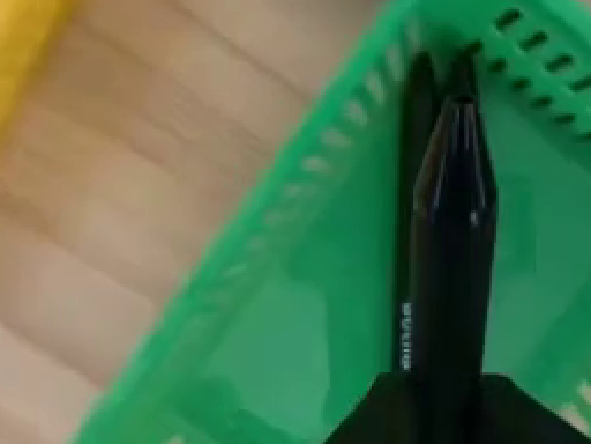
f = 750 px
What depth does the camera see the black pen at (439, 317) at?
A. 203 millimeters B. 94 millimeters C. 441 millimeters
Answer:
B
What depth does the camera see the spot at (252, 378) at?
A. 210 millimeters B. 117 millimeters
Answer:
A
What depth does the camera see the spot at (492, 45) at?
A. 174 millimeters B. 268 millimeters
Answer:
A
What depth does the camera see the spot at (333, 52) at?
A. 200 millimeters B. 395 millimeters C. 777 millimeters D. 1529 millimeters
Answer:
A
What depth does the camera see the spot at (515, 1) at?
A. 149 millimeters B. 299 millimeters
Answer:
A
